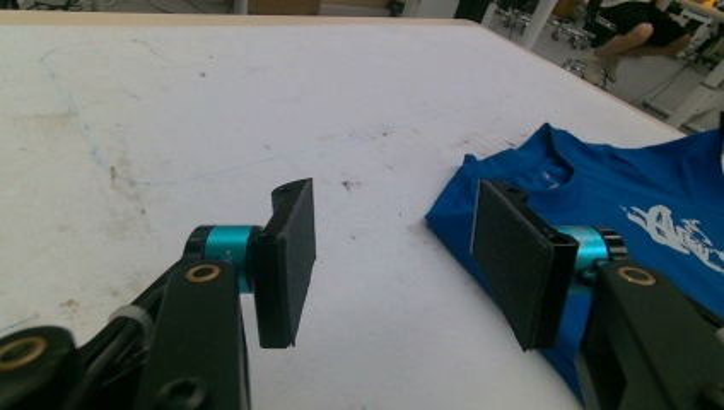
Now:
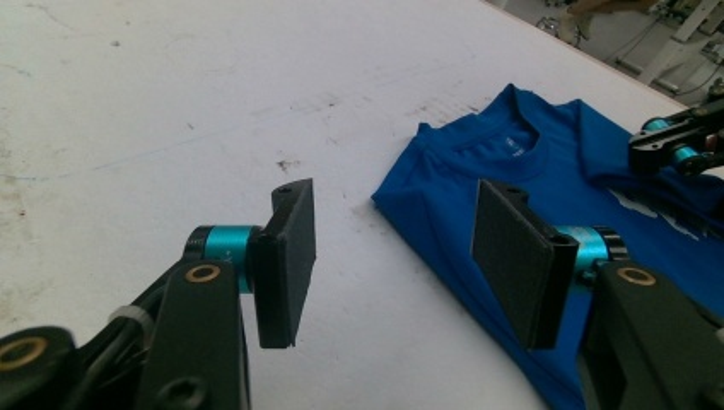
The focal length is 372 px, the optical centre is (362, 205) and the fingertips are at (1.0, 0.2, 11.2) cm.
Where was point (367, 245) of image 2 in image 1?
[422, 258]
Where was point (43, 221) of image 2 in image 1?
[158, 218]
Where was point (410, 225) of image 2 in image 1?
[460, 243]
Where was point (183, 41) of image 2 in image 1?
[257, 74]
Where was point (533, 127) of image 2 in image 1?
[568, 163]
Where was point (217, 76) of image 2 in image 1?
[287, 104]
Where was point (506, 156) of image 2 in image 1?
[543, 188]
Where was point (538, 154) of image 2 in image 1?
[573, 188]
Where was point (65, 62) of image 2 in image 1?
[164, 88]
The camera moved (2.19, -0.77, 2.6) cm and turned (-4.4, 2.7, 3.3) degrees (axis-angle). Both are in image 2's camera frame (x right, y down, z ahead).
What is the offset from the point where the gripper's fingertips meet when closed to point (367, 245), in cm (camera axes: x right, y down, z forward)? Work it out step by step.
Match in image 1: (422, 258)
Lens distortion: small
Corrected for the turn = (422, 258) rotated by (4.4, -2.7, -3.3) degrees = (406, 226)
Shift in x = 406 - 367 = 39 px
Pixels from centre = 406 - 362 = 44 px
Depth = (focal length × move right - pixels from centre × move ahead) / shift = (372 × 2.19 - 44 × 2.6) / 39 = (814.68 - 114.4) / 39 = 700.28 / 39 = 18.0 cm
Right of the camera = (x - centre x) × depth / focal length = (367 - 362) × 18.0 / 372 = 0.2 cm
Down from the camera = (y - centre y) × depth / focal length = (245 - 205) × 18.0 / 372 = 1.9 cm
Offset = (right, down, depth) - fingertips = (0.2, 1.9, 18.0) - (1.0, 0.2, 11.2) = (-0.8, 1.7, 6.8) cm
Between the fingers? no
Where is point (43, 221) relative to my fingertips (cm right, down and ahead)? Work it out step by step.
Match in image 1: (158, 218)
Lens distortion: small
Corrected for the turn = (158, 218) rotated by (4.4, -2.7, -3.3) degrees = (135, 202)
Shift in x = 135 - 43 = 92 px
Pixels from centre = 135 - 362 = -227 px
Depth = (focal length × move right - pixels from centre × move ahead) / shift = (372 × 2.19 - (-227) × 2.6) / 92 = (814.68 - (-590.2)) / 92 = 1404.88 / 92 = 15.3 cm
Right of the camera ≈ -13.3 cm
Down from the camera ≈ 0.7 cm
Offset = (right, down, depth) - fingertips = (-13.3, 0.7, 15.3) - (1.0, 0.2, 11.2) = (-14.3, 0.5, 4.1) cm
Between the fingers? no
